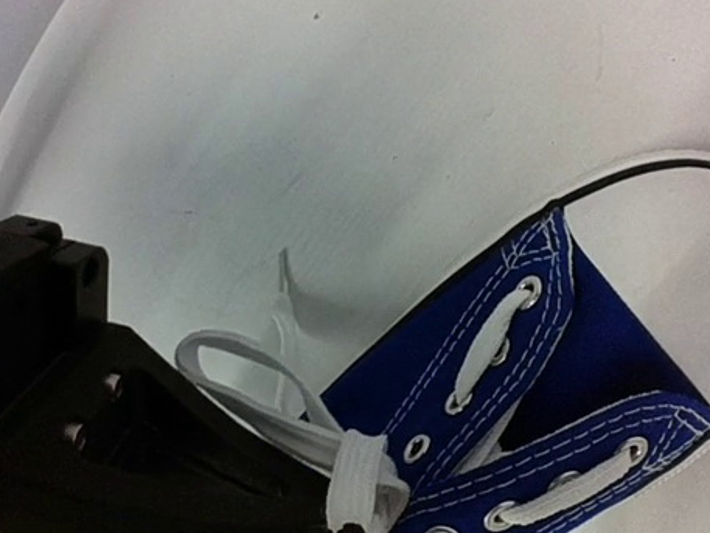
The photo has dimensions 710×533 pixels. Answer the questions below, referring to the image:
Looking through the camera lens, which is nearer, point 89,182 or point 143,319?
point 143,319

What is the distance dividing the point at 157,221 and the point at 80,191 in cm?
10.0

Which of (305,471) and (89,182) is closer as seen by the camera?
(305,471)

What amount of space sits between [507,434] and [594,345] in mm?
31

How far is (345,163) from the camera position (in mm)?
221

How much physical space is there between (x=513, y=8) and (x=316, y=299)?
14.4 centimetres

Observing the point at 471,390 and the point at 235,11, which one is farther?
the point at 235,11

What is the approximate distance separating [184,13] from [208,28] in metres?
0.037

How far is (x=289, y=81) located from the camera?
0.247 meters

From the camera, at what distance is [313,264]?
220 millimetres

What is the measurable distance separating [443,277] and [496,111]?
0.215ft

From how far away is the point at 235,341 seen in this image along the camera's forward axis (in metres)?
0.221

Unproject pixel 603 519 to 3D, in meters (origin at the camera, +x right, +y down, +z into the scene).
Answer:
(0.080, 0.081, 0.146)

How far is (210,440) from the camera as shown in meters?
0.123

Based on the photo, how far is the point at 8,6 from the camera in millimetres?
406

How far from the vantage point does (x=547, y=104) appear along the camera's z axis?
18.0cm

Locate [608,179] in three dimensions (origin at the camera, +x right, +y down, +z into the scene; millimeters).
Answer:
(70, -24, 135)

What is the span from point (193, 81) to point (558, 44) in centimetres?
20.0

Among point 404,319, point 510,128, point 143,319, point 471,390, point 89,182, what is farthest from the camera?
point 89,182

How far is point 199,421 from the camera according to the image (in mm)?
123

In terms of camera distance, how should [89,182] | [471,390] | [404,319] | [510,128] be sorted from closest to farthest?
[471,390], [404,319], [510,128], [89,182]

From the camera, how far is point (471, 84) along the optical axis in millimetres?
197

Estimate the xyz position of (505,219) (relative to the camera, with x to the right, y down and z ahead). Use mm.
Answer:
(53, -16, 182)
